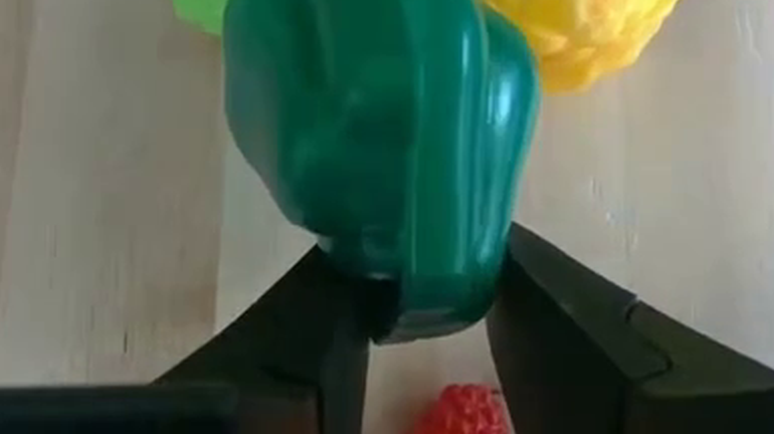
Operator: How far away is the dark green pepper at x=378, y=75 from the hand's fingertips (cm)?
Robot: 4.6 cm.
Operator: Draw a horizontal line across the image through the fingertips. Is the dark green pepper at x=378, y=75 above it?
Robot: Yes.
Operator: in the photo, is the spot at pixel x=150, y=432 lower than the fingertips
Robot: Yes.
